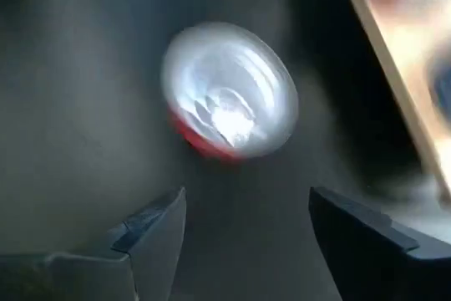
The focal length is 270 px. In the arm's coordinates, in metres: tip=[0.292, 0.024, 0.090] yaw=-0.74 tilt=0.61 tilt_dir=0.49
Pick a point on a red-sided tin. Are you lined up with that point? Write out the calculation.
Red-sided tin: at (229, 92)
Where the gripper would land if lowered vertically: (210, 203)
Offset right in the picture ≈ 0.006 m
Offset up in the picture ≈ 0.075 m
Picture right, in the arm's axes = (cos(yaw), sin(yaw)) = (cos(-0.74), sin(-0.74)) = (0.738, -0.674)
Picture up, in the arm's axes = (-sin(yaw), cos(yaw)) = (0.674, 0.738)
Move = offset right × picture right + offset up × picture up = 0.006 × (0.738, -0.674) + 0.075 × (0.674, 0.738) = (0.055, 0.051) m
Goal = tip + move = (0.292, 0.024) + (0.055, 0.051) = (0.347, 0.075) m
Length of the move = √(0.055² + 0.051²) = 0.075 m
Lined up (within 0.02 m)? 0.075 ≥ 0.02, so no
